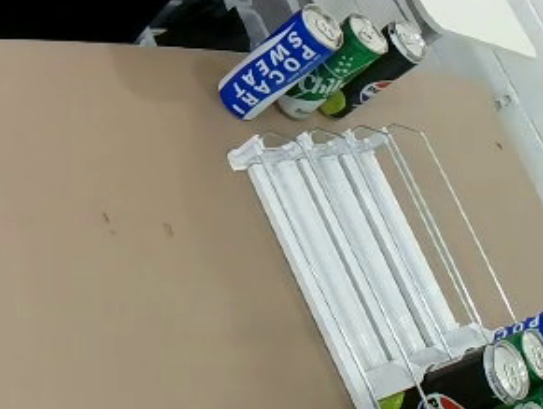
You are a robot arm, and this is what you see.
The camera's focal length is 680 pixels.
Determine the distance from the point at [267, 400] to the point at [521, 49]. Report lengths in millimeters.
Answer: 1203
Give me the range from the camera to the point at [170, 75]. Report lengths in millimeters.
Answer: 645
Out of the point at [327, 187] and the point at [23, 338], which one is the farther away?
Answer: point at [327, 187]
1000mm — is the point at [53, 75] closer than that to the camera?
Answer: yes
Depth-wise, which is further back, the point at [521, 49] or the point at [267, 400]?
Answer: point at [521, 49]
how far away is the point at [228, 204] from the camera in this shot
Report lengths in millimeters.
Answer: 618
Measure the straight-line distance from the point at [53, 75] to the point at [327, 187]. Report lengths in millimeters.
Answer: 311
